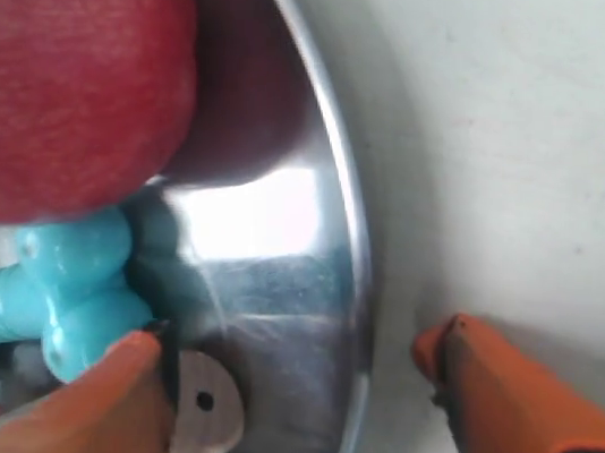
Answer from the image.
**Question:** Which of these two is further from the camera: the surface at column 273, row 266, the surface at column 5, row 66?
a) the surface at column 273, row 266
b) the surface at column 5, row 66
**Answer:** a

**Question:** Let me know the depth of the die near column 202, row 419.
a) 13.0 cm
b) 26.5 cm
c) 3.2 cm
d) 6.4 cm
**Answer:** a

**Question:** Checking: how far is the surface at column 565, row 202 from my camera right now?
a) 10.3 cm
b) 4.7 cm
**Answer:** a

